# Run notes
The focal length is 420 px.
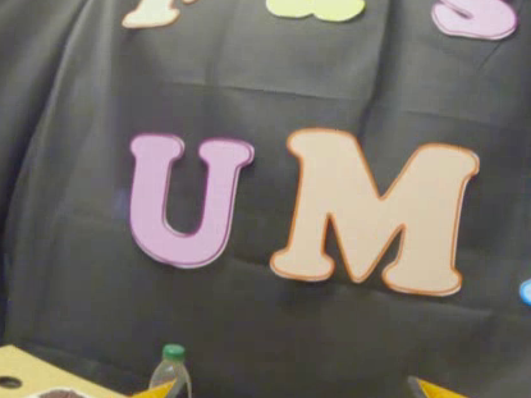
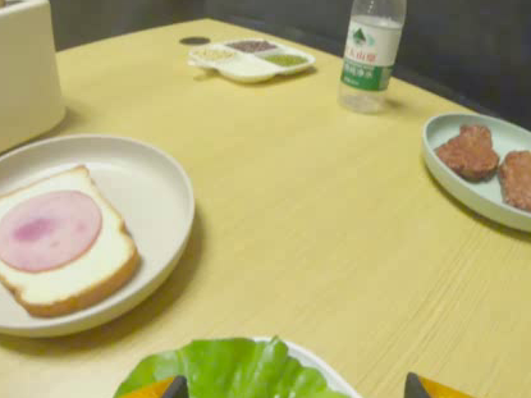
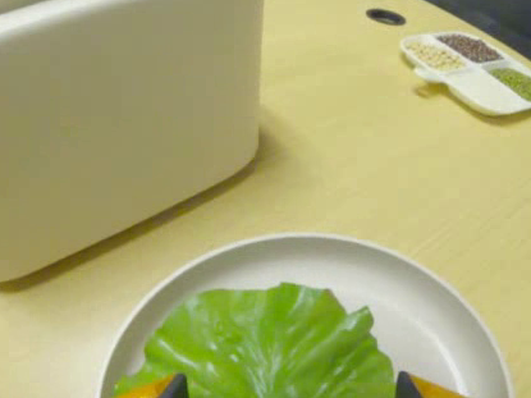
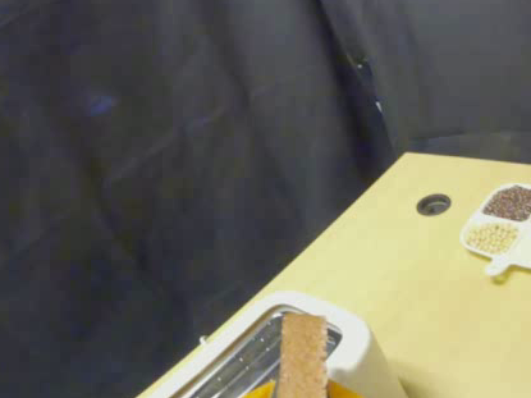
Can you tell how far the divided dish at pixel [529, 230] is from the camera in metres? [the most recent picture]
Approx. 0.445 metres.
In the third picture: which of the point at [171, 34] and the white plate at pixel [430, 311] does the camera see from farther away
The white plate at pixel [430, 311].
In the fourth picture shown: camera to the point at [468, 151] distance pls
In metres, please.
Approx. 0.790 metres.
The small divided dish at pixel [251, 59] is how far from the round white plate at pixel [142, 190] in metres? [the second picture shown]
Approx. 0.346 metres.
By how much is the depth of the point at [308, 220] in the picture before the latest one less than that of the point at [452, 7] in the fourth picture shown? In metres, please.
0.341 metres.
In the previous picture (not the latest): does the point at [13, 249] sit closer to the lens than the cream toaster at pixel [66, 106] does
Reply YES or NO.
NO.
